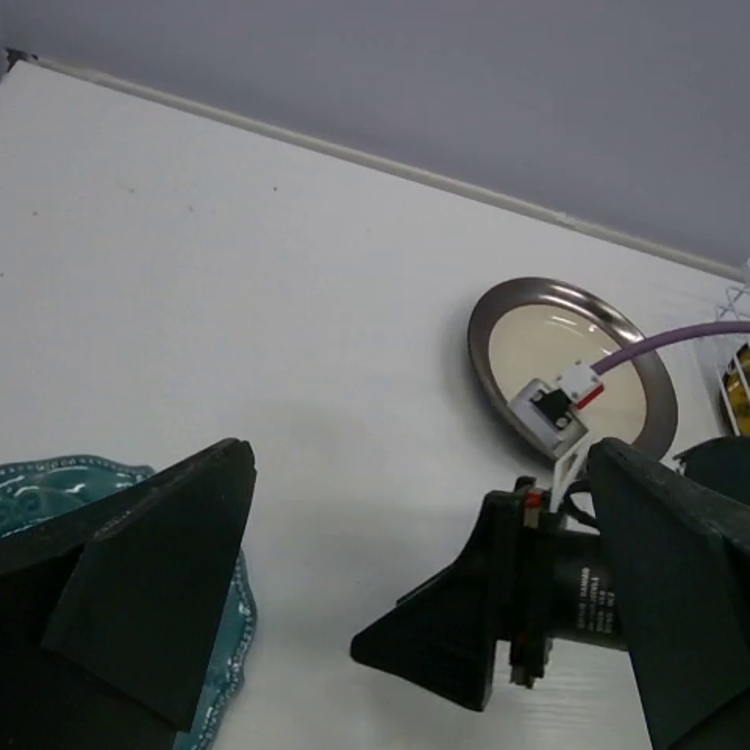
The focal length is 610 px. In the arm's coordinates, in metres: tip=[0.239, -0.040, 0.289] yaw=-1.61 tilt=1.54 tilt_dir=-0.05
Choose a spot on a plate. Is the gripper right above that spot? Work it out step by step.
Plate: at (14, 496)
Going straight down, the gripper lands at: (267, 681)
Gap right in the picture ~ -0.159 m
Gap up in the picture ~ 0.081 m
Picture right, in the arm's axes = (cos(yaw), sin(yaw)) = (cos(-1.61), sin(-1.61)) = (-0.039, -0.999)
Picture up, in the arm's axes = (-sin(yaw), cos(yaw)) = (0.999, -0.039)
Move = gap right * picture right + gap up * picture up = -0.159 * (-0.039, -0.999) + 0.081 * (0.999, -0.039) = (0.087, 0.156) m
Target = tip + move = (0.239, -0.040) + (0.087, 0.156) = (0.326, 0.116) m
Distance to move = sqrt(0.087**2 + 0.156**2) = 0.179 m
Lined up (within 0.02 m)? 0.179 >= 0.02, so no
